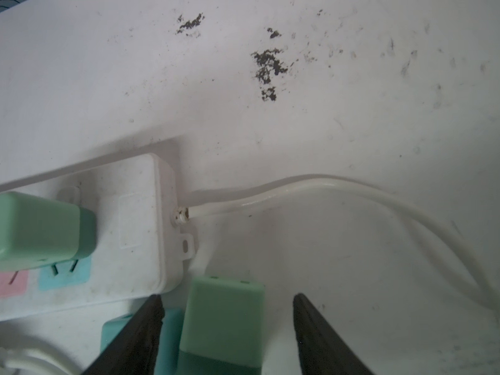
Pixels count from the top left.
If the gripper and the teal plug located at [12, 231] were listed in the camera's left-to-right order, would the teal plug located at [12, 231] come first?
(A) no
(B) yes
(B) yes
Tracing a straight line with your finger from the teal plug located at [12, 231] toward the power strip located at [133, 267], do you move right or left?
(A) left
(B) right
(B) right
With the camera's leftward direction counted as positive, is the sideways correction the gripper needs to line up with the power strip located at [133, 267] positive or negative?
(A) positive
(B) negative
(A) positive
